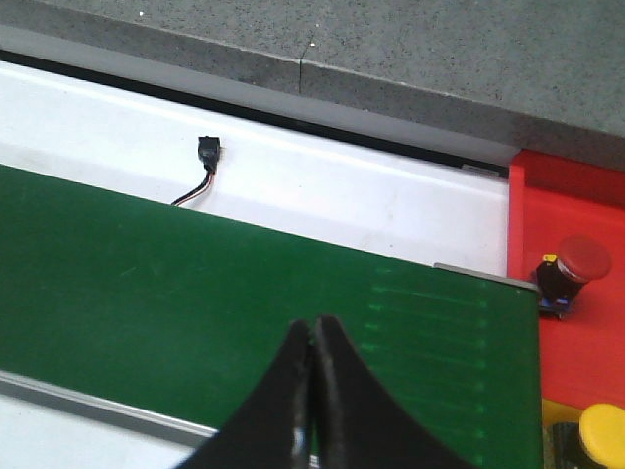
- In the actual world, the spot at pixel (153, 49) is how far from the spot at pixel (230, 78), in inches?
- They're about 3.2 in apart.
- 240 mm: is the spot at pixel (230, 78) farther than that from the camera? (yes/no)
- Yes
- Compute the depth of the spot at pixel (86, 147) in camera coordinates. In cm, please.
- It's about 49.2 cm away.
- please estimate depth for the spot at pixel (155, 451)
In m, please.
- Depth: 0.341 m.
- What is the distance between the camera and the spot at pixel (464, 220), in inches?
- Approximately 18.4 in.
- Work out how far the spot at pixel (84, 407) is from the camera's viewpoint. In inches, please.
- 12.6 in from the camera.
